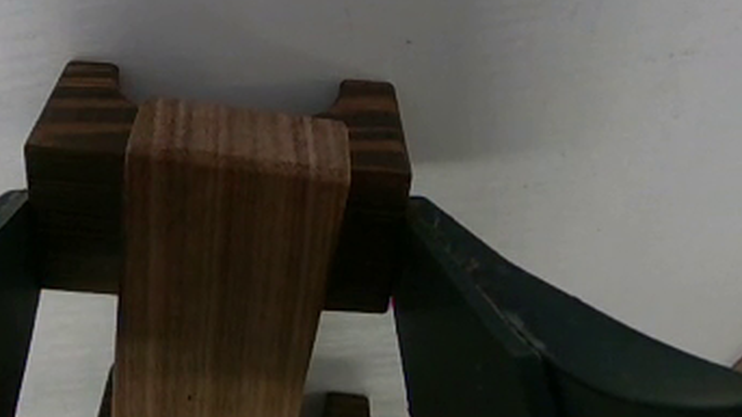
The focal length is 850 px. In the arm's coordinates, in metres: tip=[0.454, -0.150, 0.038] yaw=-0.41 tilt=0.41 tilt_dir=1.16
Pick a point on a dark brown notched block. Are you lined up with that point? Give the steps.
Dark brown notched block: pixel (76, 145)
Going straight down, the gripper lands at: (218, 213)
Offset right in the image ≈ -0.021 m
Offset up in the image ≈ 0.020 m
Image right, in the arm's axes = (cos(yaw), sin(yaw)) = (cos(-0.41), sin(-0.41)) = (0.917, -0.399)
Image up, in the arm's axes = (-sin(yaw), cos(yaw)) = (0.399, 0.917)
Move = offset right * image right + offset up * image up = -0.021 * (0.917, -0.399) + 0.020 * (0.399, 0.917) = (-0.011, 0.027) m
Goal = tip + move = (0.454, -0.150) + (-0.011, 0.027) = (0.443, -0.123) m
Length of the move = sqrt((-0.011)^2 + 0.027^2) = 0.029 m
Lined up (within 0.02 m)? 0.029 >= 0.02, so no
